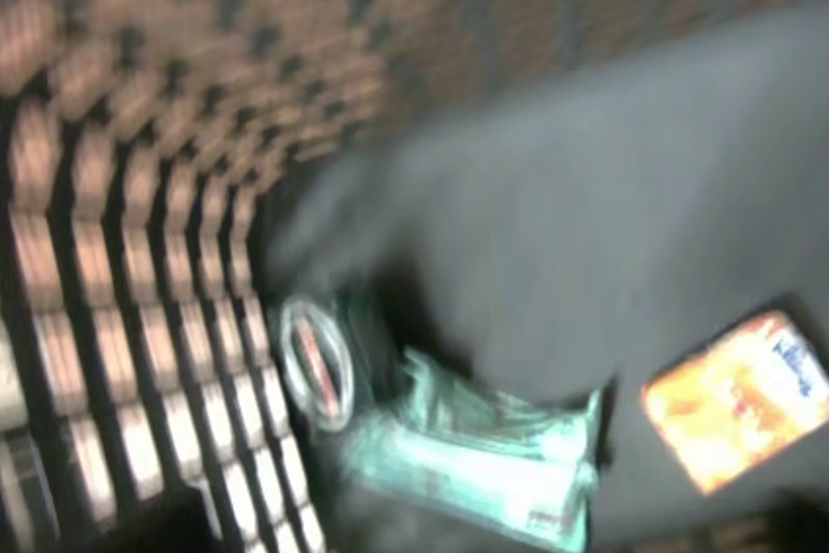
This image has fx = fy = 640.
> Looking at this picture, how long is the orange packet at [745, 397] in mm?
78
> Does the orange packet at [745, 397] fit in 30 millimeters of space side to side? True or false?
False.
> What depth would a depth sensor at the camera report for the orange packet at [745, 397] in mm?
289
